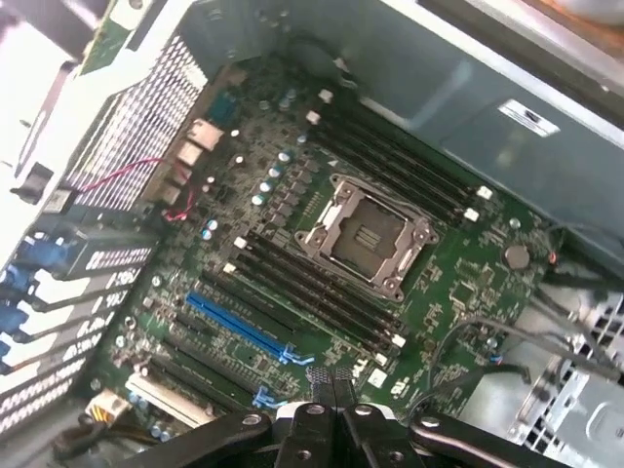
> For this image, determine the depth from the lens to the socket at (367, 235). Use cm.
Depth: 32.1 centimetres.
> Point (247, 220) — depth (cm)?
It's 32.2 centimetres away.
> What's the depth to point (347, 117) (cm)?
32.1 centimetres.
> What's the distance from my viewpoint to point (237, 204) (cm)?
32.3 centimetres from the camera.
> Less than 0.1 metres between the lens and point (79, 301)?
No
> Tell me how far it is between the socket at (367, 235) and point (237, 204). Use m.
It's about 0.112 metres.
